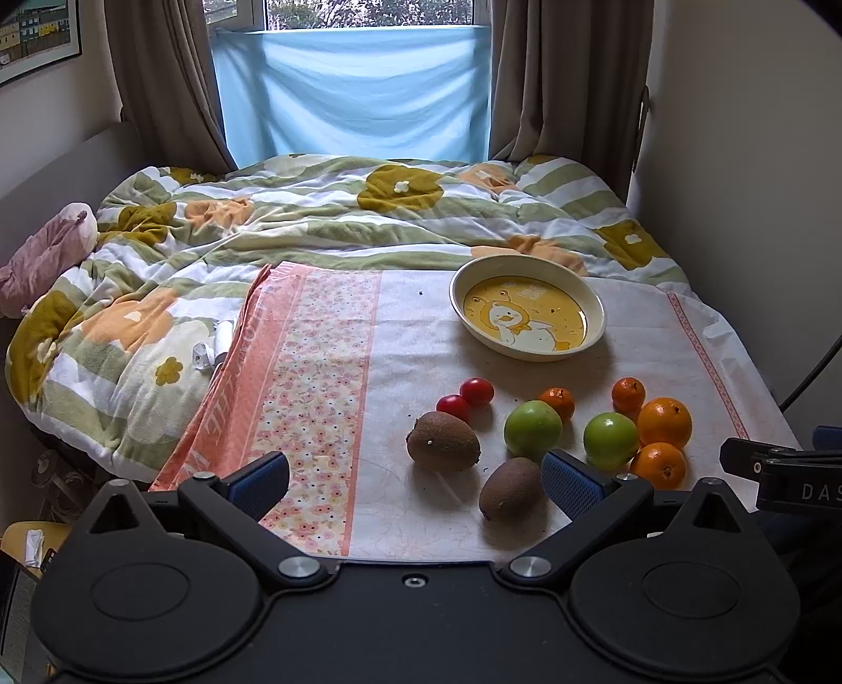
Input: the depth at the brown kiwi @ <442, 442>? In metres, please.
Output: Close to 0.316 metres.
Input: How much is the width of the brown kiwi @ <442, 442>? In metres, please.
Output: Maybe 0.061 metres.
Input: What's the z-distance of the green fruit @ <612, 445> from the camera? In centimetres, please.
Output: Roughly 30.9 centimetres.
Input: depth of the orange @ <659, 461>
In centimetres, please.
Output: 28.9 centimetres from the camera.
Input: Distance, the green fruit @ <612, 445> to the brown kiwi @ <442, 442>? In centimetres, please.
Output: ~15.1 centimetres
